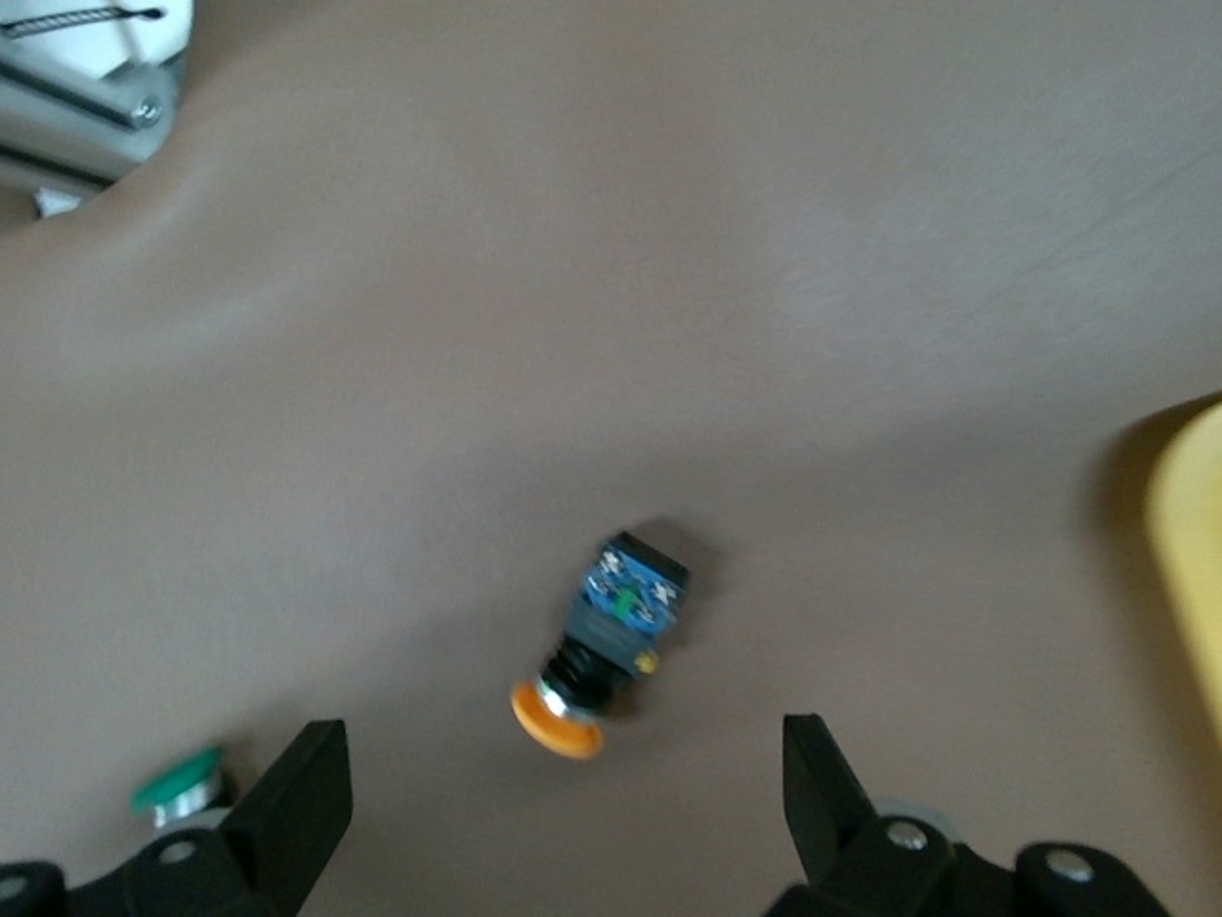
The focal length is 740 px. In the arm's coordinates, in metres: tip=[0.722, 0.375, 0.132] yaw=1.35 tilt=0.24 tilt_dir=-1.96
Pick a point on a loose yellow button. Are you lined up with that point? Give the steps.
Loose yellow button: at (602, 648)
Spot straight below the gripper: (653, 603)
Offset right in the image ≈ -0.019 m
Offset up in the image ≈ -0.018 m
Image right, in the arm's axes = (cos(yaw), sin(yaw)) = (cos(1.35), sin(1.35)) = (0.219, 0.976)
Image up, in the arm's axes = (-sin(yaw), cos(yaw)) = (-0.976, 0.219)
Move = offset right × image right + offset up × image up = -0.019 × (0.219, 0.976) + (-0.018) × (-0.976, 0.219) = (0.013, -0.022) m
Target = tip + move = (0.722, 0.375) + (0.013, -0.022) = (0.735, 0.353) m
Distance to move = √(0.013² + (-0.022)²) = 0.026 m
Lined up (within 0.02 m)? 0.026 ≥ 0.02, so no
